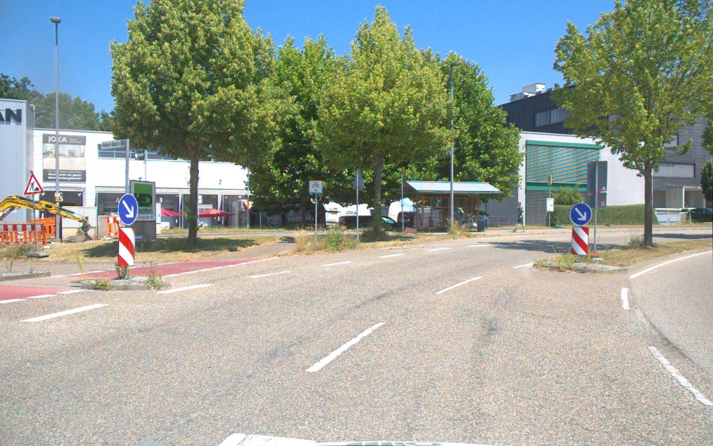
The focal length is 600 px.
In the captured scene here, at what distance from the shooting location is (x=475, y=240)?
27.6 meters

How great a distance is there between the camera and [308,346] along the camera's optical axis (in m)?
7.06

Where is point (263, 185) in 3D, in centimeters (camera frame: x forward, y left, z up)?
(3391, 562, 182)

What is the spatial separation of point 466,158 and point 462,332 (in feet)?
96.0

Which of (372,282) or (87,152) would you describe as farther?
(87,152)

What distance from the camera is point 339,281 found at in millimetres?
13235

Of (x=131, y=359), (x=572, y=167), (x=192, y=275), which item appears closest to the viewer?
(x=131, y=359)

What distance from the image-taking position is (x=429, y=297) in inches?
435

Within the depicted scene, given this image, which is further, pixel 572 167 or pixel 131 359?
pixel 572 167

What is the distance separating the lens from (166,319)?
8.46m

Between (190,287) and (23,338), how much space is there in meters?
4.74

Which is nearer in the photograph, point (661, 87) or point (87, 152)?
point (661, 87)

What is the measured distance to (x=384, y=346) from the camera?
704 centimetres

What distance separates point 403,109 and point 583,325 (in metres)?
15.4

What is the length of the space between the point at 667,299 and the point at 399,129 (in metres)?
13.6

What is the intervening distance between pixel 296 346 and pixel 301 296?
4.05m

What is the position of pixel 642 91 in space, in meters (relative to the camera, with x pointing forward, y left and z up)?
(20.93, -9.77, 4.23)

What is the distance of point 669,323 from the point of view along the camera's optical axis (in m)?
9.09

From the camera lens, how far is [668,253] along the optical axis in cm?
2121

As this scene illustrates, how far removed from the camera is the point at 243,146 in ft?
69.7

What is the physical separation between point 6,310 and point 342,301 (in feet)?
17.0

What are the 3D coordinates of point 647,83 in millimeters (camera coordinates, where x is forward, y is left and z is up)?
(20782, -9867, 4505)

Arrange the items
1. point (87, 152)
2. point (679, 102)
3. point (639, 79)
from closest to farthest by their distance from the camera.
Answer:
1. point (679, 102)
2. point (639, 79)
3. point (87, 152)
